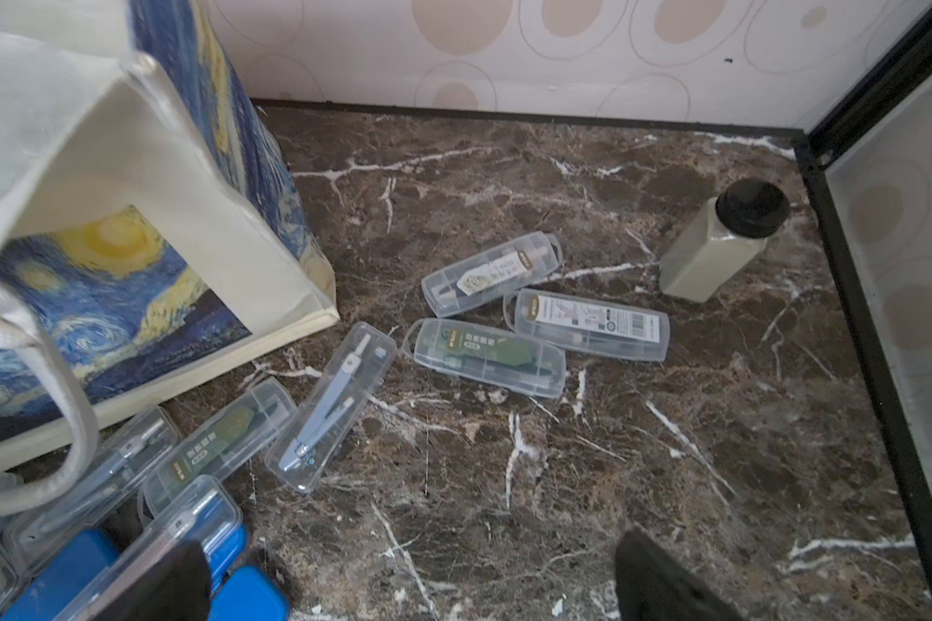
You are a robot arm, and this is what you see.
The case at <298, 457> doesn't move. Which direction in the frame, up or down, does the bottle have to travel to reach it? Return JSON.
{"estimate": "down"}
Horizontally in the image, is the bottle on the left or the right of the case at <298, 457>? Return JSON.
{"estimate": "right"}
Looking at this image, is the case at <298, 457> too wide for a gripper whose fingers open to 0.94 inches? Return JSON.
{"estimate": true}
